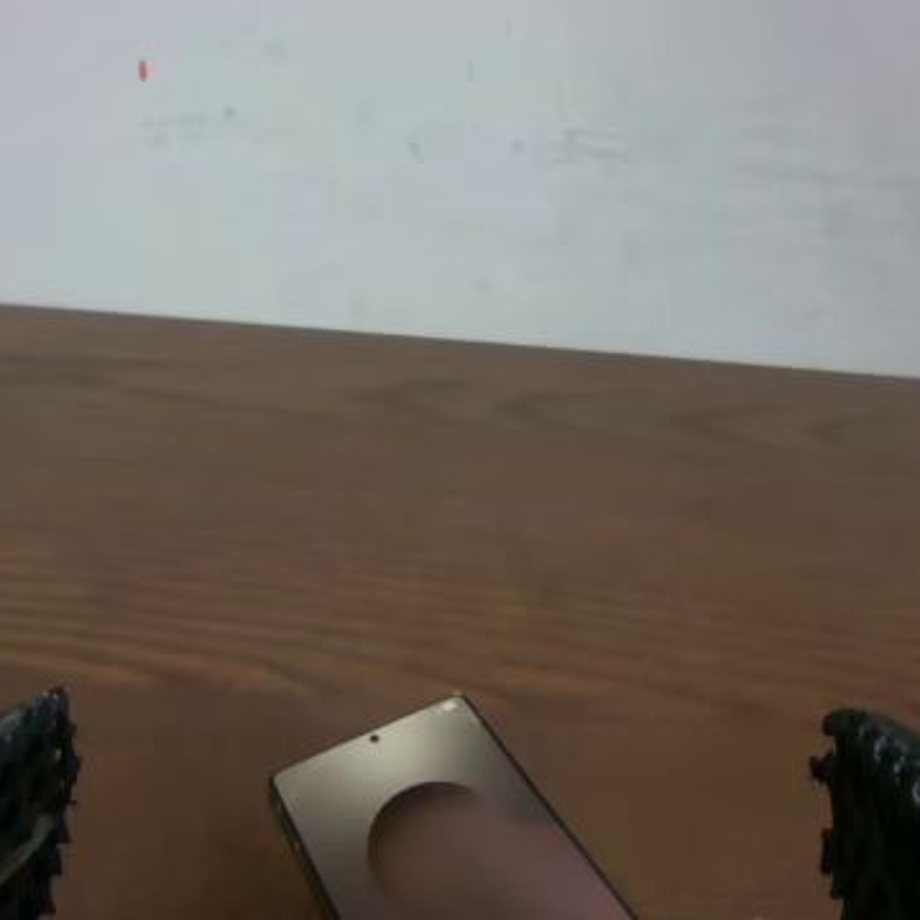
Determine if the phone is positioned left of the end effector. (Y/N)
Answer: Y
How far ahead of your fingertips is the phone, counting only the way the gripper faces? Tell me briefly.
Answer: 11.7 cm along the approach axis.
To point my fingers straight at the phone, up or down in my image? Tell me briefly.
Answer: Camera frame says down.
